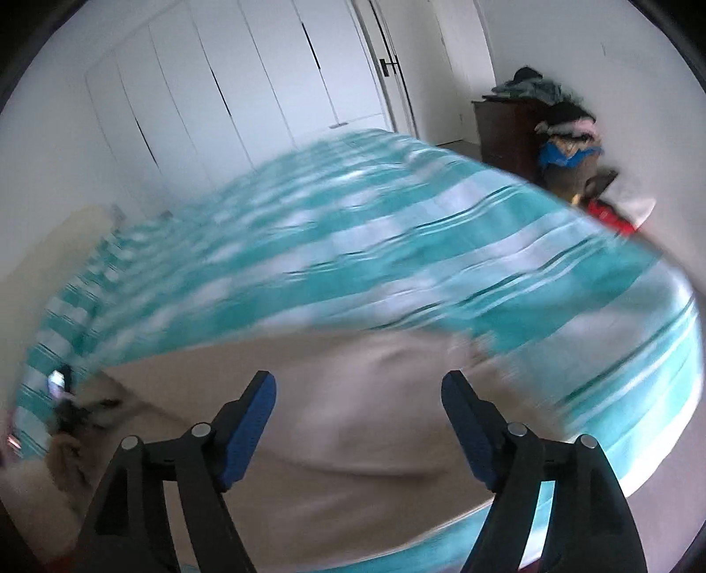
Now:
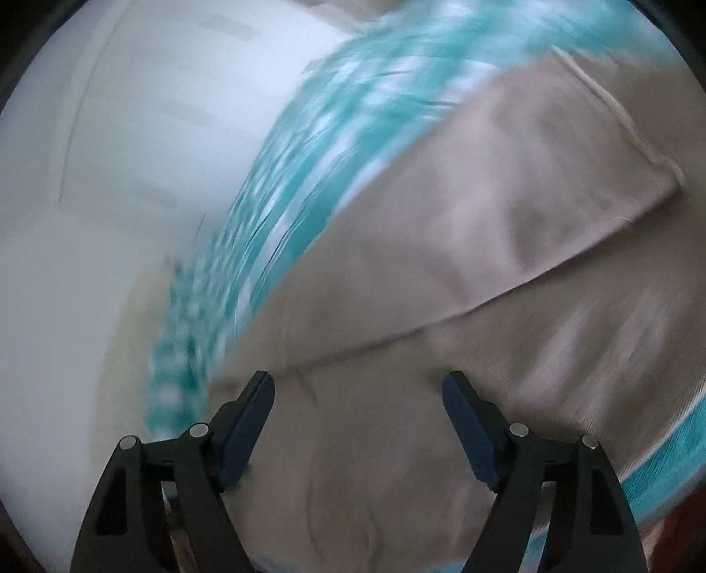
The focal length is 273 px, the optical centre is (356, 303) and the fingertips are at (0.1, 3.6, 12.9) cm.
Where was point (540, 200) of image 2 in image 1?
[365, 434]
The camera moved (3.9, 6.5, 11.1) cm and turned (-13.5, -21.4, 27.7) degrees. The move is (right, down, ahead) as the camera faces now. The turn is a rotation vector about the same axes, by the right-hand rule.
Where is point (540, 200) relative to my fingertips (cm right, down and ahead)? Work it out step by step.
Match in image 1: (365, 434)
Lens distortion: too large to triangulate
Estimated depth ≈ 9.3 cm
Right of the camera ≈ 8.1 cm
Down from the camera ≈ -4.5 cm
Offset = (right, down, depth) - fingertips = (8.1, -4.5, 9.3) - (0.1, 3.6, 12.9) = (8.0, -8.1, -3.6) cm
Would the fingertips close on that exact spot? no
